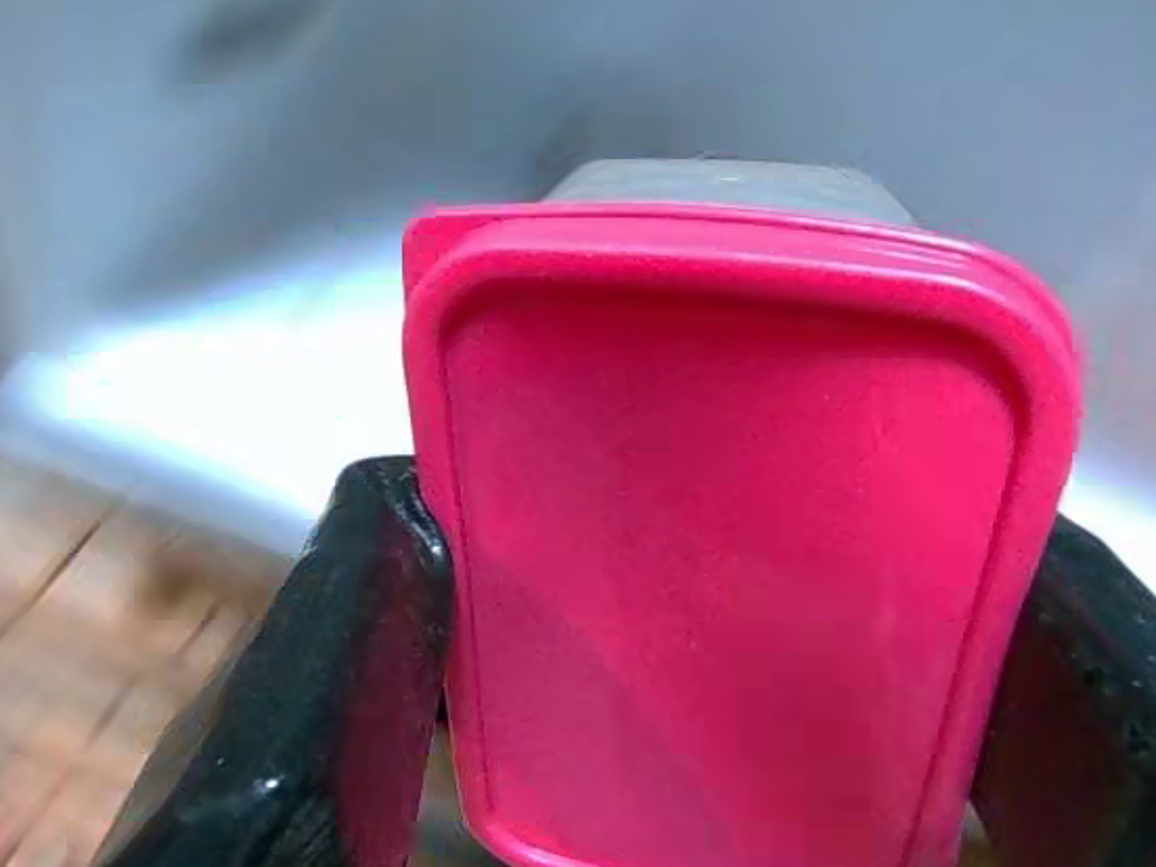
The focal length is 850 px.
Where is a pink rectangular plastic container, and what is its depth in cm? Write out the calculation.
Pixel: (744, 453)
Endpoints: (457, 579), (1029, 579)
Apparent span = 1029 − 457 = 572 px
True span ≈ 5.2 cm
Depth = focal length × true span ÷ apparent span = 850 × 5.2 ÷ 572 = 7.7 cm
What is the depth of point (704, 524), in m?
0.078
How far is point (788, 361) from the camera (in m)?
0.070
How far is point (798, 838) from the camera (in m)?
0.088
